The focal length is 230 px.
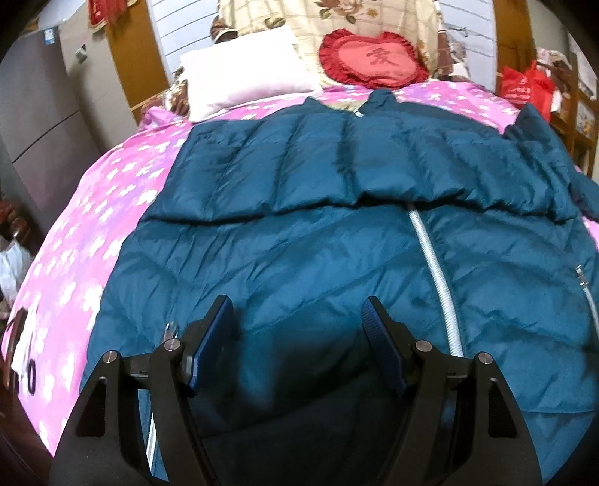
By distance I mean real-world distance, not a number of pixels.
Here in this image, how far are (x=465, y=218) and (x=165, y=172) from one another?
1.410 ft

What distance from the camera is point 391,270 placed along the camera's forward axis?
130 mm

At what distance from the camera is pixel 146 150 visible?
0.475m

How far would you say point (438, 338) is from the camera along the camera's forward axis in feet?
0.320

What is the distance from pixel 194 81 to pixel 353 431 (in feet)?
2.950

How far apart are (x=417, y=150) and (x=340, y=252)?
0.127 metres

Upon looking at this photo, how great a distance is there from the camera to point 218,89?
56.6 centimetres

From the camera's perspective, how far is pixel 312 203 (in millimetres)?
170

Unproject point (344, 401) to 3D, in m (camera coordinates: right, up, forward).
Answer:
(0.023, -0.076, 0.091)

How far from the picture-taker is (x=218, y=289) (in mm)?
146

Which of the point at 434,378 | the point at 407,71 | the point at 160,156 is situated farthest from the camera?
the point at 407,71

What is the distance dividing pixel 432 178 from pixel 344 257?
3.93 inches

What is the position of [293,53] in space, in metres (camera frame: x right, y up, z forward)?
(-0.013, 0.681, 0.612)

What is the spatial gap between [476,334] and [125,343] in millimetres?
225

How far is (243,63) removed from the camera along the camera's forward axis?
22.52 inches

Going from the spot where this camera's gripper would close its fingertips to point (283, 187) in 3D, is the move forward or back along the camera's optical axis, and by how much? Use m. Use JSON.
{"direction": "forward", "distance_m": 0.053}

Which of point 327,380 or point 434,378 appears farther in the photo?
point 327,380

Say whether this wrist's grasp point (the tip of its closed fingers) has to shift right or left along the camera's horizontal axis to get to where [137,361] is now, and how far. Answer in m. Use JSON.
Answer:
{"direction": "left", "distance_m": 0.060}

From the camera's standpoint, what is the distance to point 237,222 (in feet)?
0.619

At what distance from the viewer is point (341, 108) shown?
0.389 meters

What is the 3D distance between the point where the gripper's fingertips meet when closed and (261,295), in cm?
2.3

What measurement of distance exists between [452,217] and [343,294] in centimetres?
10.6

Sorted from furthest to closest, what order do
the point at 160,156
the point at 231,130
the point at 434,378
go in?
the point at 160,156 > the point at 231,130 > the point at 434,378

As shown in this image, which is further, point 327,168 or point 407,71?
point 407,71

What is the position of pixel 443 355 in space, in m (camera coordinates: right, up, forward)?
(0.053, -0.040, 0.064)

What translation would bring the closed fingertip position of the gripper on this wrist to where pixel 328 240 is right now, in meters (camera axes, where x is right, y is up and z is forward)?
(0.021, 0.037, 0.023)

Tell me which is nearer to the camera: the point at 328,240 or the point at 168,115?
the point at 328,240
